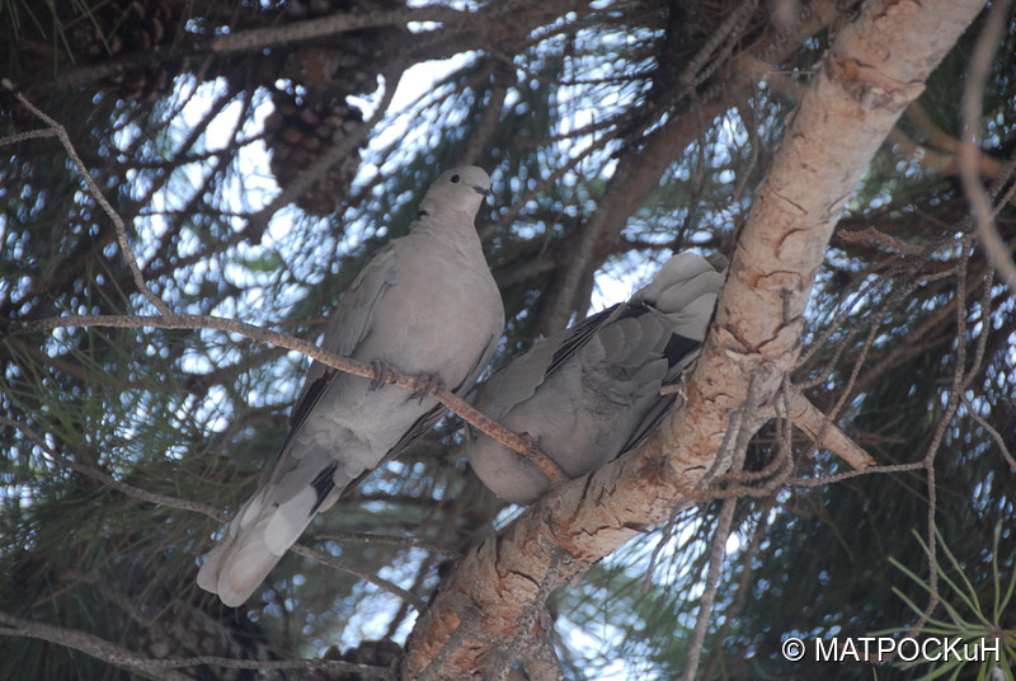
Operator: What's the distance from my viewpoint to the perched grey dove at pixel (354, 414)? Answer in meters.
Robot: 0.916 meters
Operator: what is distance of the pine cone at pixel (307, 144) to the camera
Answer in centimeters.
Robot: 96.9 centimeters
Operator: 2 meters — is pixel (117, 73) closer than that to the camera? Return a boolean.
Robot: True
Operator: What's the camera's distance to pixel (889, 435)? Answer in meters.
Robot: 0.906 meters
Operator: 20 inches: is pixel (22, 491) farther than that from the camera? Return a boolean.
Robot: True
